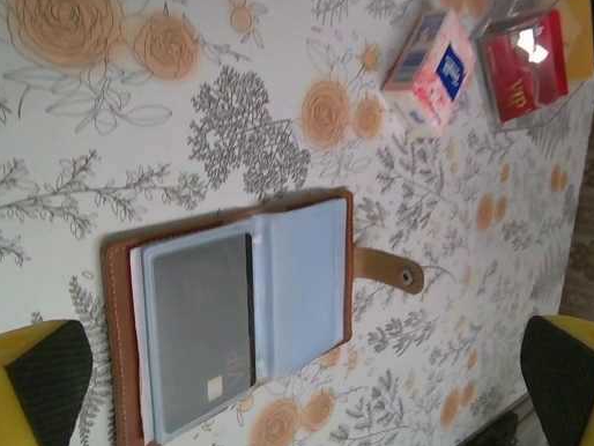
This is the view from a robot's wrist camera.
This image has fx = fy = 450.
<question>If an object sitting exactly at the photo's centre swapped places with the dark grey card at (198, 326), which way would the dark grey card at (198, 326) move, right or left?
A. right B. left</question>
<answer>A. right</answer>
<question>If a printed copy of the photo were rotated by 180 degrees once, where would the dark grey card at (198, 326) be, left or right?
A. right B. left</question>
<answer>A. right</answer>
